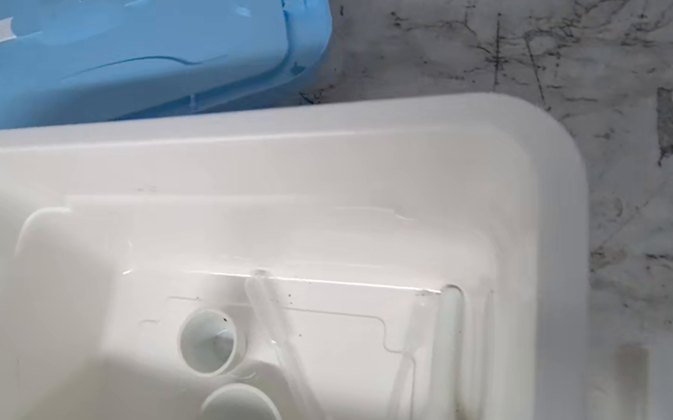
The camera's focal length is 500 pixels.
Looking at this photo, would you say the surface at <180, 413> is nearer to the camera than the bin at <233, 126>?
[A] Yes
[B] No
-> B
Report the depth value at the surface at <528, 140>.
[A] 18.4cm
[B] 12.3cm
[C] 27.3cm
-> A
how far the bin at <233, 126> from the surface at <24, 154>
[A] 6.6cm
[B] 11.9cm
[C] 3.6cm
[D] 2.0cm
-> B
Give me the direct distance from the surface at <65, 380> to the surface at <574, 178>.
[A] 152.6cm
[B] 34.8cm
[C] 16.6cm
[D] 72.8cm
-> B
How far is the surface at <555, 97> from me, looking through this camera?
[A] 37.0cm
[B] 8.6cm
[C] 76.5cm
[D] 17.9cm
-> A
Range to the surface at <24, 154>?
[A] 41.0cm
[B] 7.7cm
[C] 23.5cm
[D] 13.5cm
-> C
